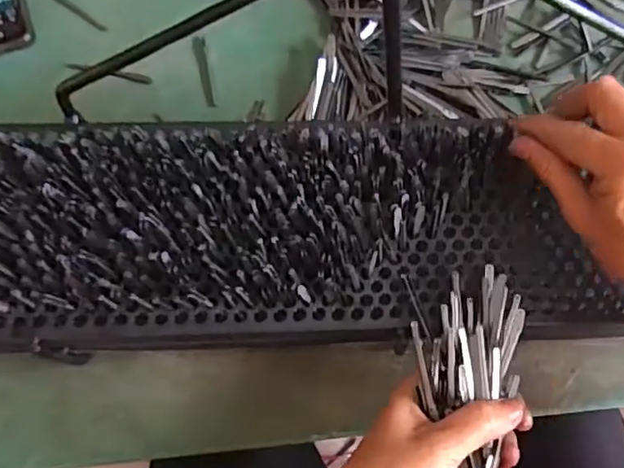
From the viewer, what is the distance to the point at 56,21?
54.9cm

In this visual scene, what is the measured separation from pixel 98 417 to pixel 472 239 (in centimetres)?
27.8

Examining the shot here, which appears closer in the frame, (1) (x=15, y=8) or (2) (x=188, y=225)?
(2) (x=188, y=225)

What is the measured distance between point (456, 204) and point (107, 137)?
22.4cm

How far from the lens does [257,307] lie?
14.73 inches

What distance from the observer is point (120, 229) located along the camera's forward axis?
38.3cm

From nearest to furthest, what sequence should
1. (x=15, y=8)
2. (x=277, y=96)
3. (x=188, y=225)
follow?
(x=188, y=225) < (x=277, y=96) < (x=15, y=8)

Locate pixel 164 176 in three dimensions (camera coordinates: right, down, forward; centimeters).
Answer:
(-8.5, -3.4, 39.2)

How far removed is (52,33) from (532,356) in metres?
0.462

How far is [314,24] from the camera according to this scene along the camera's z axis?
1.688 feet

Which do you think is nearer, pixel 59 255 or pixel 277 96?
pixel 59 255

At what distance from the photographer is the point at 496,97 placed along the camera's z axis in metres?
0.464

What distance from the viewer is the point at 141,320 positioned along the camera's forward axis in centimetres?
38.3

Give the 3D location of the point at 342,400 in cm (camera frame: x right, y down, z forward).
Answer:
(2.4, 11.6, 40.7)

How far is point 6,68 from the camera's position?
0.540 meters

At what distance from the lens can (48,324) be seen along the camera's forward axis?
39.3 cm

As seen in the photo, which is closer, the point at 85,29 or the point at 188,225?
the point at 188,225

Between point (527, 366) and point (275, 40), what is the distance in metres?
0.332

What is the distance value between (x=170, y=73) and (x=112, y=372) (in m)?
0.240

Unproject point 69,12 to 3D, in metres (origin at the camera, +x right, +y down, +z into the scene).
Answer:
(-0.190, -0.180, 0.549)

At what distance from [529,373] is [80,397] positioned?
31.0 centimetres

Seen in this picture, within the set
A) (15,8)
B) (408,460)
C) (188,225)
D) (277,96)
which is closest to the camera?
(408,460)

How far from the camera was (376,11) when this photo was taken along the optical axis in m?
0.504
